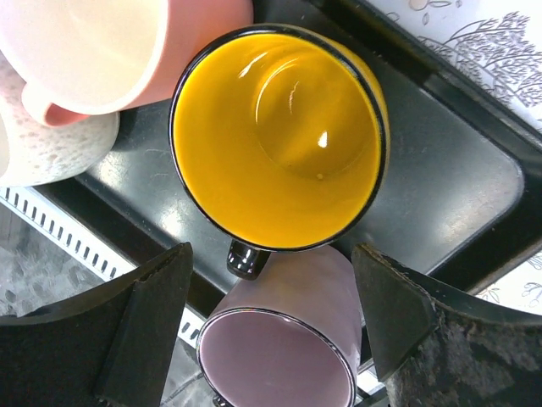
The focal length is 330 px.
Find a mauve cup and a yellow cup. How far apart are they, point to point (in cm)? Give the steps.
Mauve cup: pixel (251, 342), depth ~ 20.2 cm
Yellow cup: pixel (279, 133), depth ~ 20.5 cm
Gap in the image plane ~ 13.0 cm
Depth gap = 20.5 - 20.2 = 0.3 cm
Total distance = sqrt(gap in the image plane**2 + depth gap**2) = sqrt(13.0**2 + 0.3**2) = 13.0 cm
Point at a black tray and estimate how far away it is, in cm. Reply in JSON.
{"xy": [456, 209], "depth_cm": 19.5}
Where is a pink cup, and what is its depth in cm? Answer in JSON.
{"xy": [96, 57], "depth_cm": 14.3}
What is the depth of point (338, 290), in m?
0.19
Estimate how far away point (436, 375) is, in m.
0.07
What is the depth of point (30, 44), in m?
0.13
